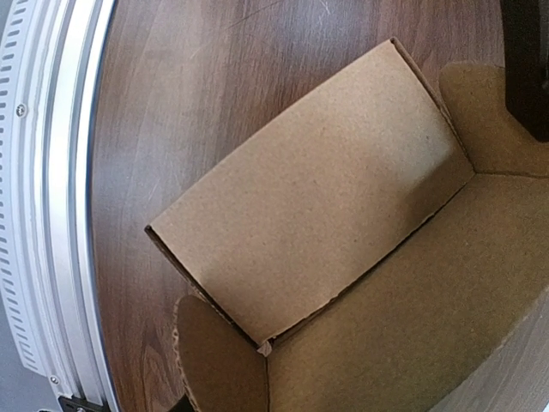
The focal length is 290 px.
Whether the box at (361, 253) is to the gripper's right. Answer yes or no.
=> Yes.
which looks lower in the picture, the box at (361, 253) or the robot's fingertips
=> The robot's fingertips are lower in the picture.
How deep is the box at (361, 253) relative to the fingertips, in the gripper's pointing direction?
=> 39 mm in the pointing direction.
